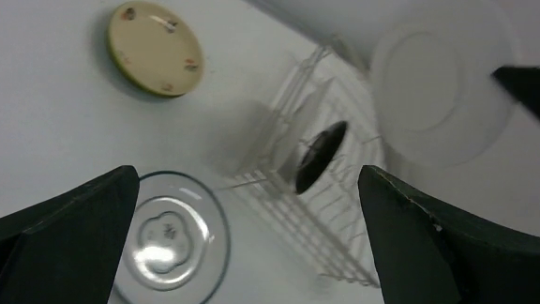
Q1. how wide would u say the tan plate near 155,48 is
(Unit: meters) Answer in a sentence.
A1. The true width of the tan plate near 155,48 is 0.147 metres.

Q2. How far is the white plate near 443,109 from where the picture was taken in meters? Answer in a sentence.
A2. Judging by eye, the white plate near 443,109 is 0.337 metres from the camera.

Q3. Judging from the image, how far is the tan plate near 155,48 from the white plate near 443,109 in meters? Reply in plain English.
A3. Straight-line distance, the tan plate near 155,48 to the white plate near 443,109: 0.388 metres.

